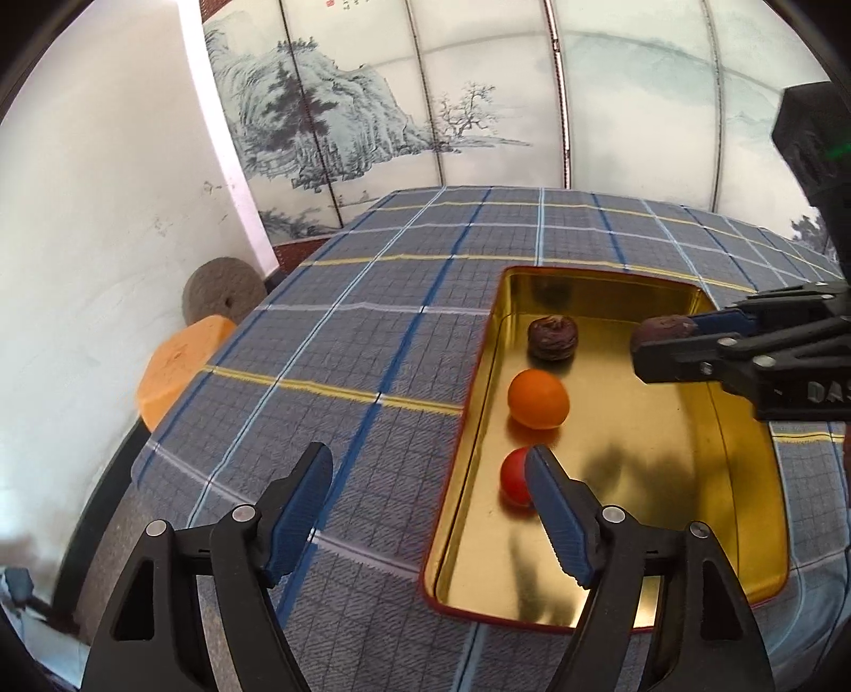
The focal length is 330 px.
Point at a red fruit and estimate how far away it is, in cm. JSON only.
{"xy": [513, 482], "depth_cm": 14.6}
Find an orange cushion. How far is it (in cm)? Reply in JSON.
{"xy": [176, 367], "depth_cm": 62.4}
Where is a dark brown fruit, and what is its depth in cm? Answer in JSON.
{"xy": [552, 338], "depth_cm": 21.9}
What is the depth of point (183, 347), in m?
0.68
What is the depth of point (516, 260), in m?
0.35
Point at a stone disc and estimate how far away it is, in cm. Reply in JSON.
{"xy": [223, 290], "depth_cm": 130.8}
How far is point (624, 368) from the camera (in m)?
0.21
